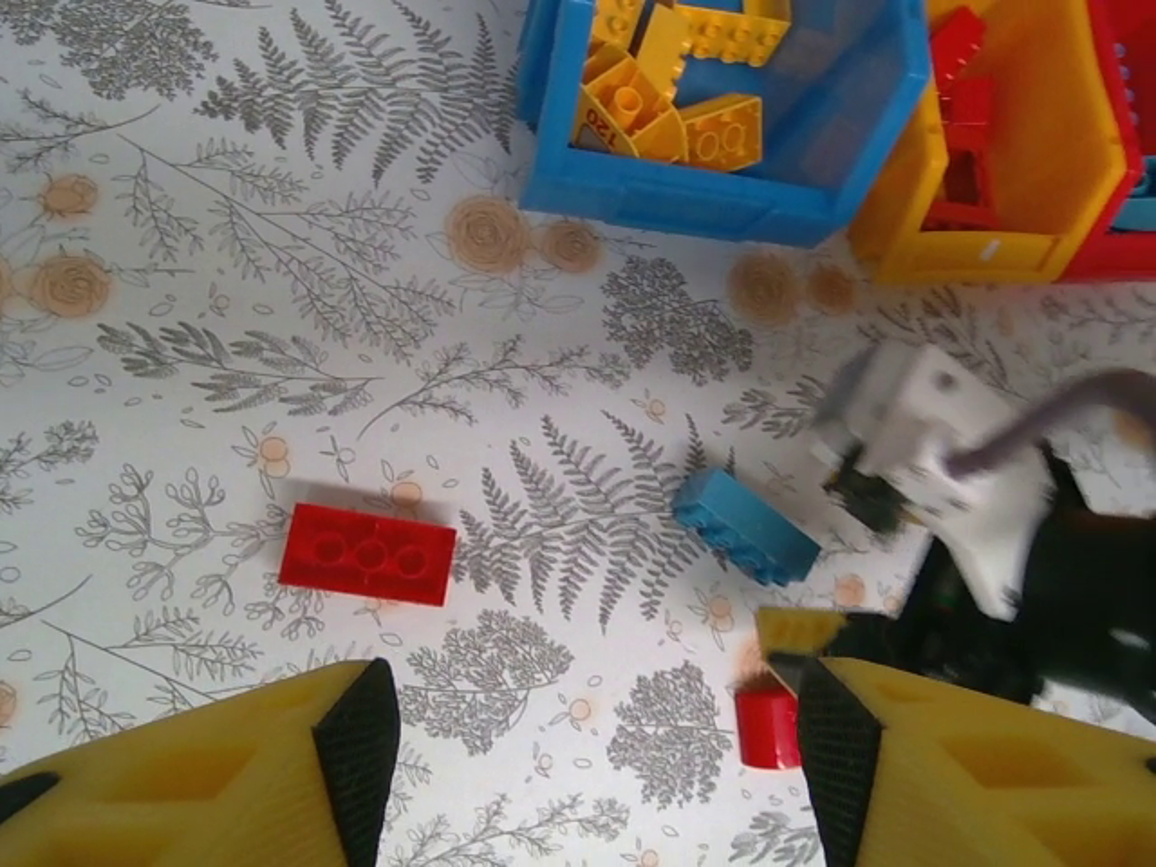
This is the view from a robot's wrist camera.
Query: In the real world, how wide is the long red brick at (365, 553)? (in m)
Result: 0.032 metres.
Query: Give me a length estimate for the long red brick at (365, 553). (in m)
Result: 0.064 metres.
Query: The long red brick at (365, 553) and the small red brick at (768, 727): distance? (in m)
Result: 0.194 metres.
